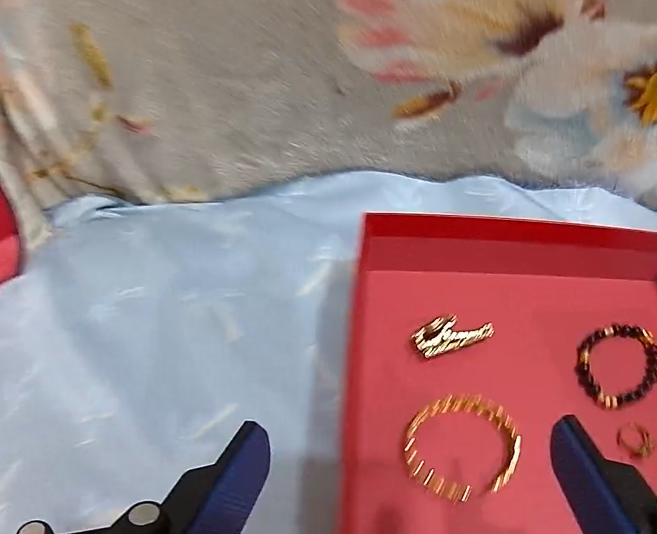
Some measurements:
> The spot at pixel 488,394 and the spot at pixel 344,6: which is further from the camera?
The spot at pixel 344,6
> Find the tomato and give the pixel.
Tomato not found
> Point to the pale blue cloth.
123,355
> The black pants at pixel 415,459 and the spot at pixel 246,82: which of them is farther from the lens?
No black pants in this image
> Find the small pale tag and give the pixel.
Small pale tag not found
